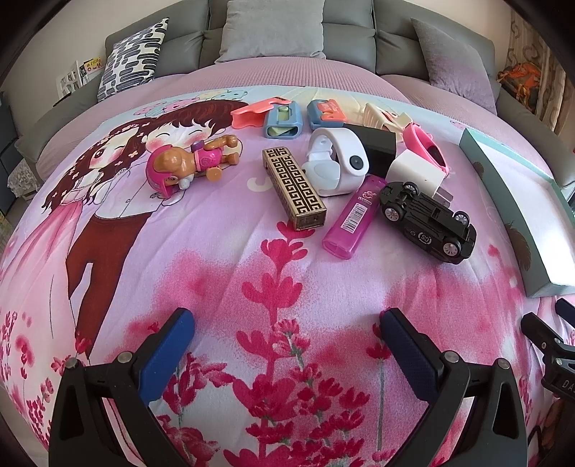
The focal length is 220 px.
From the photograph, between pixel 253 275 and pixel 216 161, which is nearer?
pixel 253 275

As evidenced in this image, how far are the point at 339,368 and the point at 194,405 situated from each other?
7.0 centimetres

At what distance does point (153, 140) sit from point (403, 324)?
0.977 ft

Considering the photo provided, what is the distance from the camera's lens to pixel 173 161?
0.432ft

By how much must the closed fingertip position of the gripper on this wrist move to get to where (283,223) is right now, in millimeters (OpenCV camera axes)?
(-2, -50, 7)

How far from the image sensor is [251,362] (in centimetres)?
9.0

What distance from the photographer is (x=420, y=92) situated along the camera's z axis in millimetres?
438

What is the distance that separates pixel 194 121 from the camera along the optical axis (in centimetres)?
22.4

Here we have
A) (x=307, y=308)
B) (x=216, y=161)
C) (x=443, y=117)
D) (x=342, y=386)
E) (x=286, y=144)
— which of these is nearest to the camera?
(x=342, y=386)

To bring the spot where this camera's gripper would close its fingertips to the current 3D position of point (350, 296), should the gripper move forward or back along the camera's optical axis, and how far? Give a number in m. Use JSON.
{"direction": "back", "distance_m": 0.021}

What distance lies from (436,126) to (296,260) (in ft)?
1.056

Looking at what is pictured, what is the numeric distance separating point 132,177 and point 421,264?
0.257 m

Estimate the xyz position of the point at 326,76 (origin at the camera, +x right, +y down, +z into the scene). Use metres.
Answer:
(0.093, -0.400, 0.396)

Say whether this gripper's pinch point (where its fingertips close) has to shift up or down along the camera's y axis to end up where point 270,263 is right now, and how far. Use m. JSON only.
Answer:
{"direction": "up", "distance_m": 0.026}

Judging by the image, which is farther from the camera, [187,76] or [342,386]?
[187,76]

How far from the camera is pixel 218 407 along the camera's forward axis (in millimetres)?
76

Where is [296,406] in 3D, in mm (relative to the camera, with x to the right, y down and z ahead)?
(4, 69, 78)

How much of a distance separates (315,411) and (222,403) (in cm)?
4.1

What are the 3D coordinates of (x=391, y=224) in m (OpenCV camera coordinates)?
(0.072, -0.016, 0.139)

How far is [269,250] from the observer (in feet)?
0.412

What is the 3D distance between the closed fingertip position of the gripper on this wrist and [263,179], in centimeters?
9.5

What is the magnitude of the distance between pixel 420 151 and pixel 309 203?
4.88 inches

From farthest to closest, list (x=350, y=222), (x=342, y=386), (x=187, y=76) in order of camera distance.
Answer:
(x=187, y=76) → (x=350, y=222) → (x=342, y=386)

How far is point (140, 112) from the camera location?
279mm

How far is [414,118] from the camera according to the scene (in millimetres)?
254

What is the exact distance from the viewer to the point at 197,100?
0.922ft

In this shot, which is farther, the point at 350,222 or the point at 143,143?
the point at 143,143
